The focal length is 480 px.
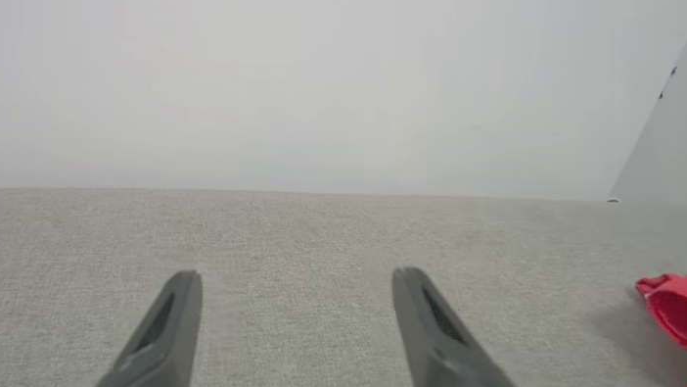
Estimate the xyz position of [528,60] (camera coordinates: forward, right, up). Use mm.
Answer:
(662, 241, 174)

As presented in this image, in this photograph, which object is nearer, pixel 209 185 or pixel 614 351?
pixel 614 351

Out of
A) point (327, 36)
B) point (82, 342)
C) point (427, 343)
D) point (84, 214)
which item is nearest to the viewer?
point (427, 343)

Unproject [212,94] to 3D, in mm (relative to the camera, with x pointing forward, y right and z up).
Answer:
(555, -151, 115)

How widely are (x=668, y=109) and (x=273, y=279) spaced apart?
726 mm

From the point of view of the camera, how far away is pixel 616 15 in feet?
2.202

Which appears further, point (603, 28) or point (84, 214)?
point (603, 28)

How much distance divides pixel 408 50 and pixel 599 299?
368 mm

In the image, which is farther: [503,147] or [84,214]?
[503,147]

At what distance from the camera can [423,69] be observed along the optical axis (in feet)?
2.039

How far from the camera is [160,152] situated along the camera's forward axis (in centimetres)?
56.6

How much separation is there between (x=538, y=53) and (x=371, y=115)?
0.236m

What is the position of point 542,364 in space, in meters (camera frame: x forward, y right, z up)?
(0.281, 0.112, -0.097)

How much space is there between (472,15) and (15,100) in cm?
53.2

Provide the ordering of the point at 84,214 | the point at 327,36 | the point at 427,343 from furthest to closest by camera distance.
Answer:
the point at 327,36
the point at 84,214
the point at 427,343

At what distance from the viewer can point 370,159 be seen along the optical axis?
660mm

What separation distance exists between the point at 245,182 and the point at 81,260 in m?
0.324

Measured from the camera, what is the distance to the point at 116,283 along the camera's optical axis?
11.24 inches

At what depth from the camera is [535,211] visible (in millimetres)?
480

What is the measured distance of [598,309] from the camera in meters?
0.338

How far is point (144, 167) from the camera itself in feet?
1.861

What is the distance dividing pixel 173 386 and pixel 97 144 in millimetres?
533

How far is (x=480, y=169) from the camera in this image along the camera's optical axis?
0.725 metres
